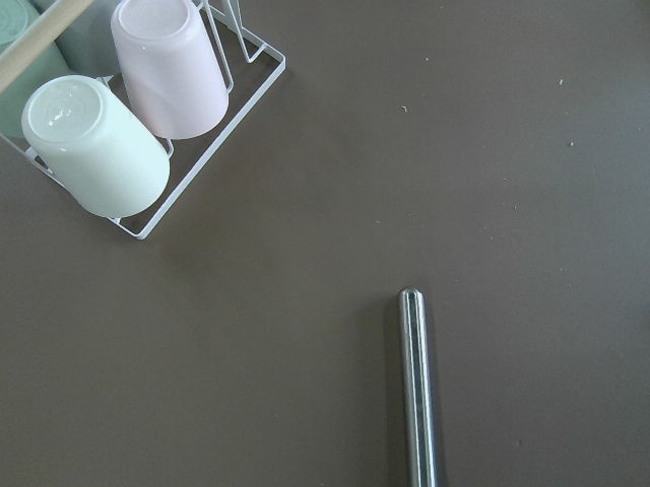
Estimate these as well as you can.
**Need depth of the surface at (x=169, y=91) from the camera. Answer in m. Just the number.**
0.327

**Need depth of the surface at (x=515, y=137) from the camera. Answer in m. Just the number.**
0.486

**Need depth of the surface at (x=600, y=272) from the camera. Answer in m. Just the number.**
0.463

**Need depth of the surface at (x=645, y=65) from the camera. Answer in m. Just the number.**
0.517

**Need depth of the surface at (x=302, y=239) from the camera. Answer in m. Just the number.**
0.447

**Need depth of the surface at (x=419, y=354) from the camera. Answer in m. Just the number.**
0.413

